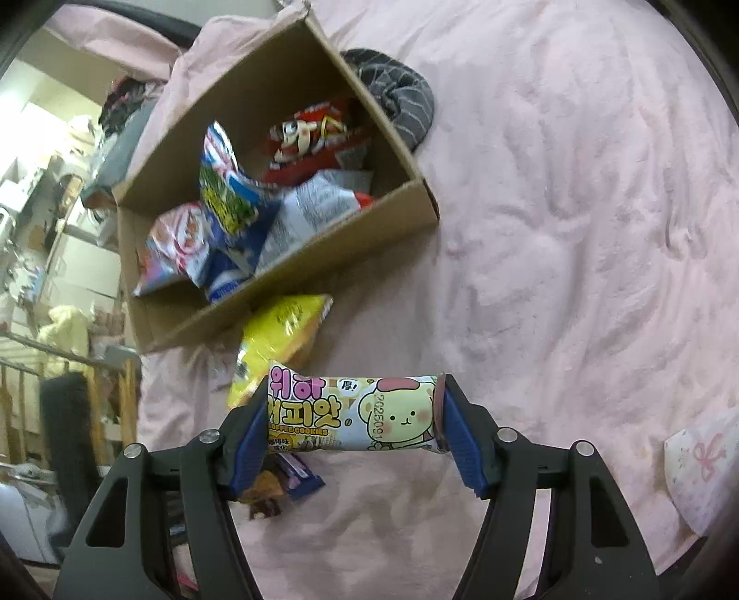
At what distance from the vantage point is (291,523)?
18.0cm

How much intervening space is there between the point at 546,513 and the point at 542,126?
28.9 centimetres

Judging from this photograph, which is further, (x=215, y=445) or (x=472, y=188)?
(x=472, y=188)

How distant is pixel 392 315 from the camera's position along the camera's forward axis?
20.0cm

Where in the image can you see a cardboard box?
(324, 259)

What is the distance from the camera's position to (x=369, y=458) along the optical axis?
0.177m

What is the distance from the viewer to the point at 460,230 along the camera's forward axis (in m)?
0.192

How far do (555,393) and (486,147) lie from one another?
194 millimetres

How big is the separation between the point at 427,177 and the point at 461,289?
4.03 inches

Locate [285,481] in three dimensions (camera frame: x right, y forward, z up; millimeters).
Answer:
(-55, 181, -131)

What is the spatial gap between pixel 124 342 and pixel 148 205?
2135 millimetres

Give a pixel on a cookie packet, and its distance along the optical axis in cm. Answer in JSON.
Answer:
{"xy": [354, 413], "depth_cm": 9.8}

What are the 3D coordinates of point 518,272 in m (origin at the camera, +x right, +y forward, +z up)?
(0.105, 0.165, 0.023)

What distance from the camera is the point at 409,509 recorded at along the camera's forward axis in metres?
0.151

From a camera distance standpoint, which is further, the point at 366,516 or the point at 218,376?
the point at 218,376

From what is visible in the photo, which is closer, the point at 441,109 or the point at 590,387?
the point at 590,387

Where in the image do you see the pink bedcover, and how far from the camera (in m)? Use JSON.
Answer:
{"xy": [578, 231], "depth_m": 0.147}

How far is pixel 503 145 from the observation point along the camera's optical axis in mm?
185

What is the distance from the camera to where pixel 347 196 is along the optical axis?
5.84 inches

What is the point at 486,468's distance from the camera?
63mm

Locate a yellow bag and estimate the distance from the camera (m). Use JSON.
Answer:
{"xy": [282, 333], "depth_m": 0.164}
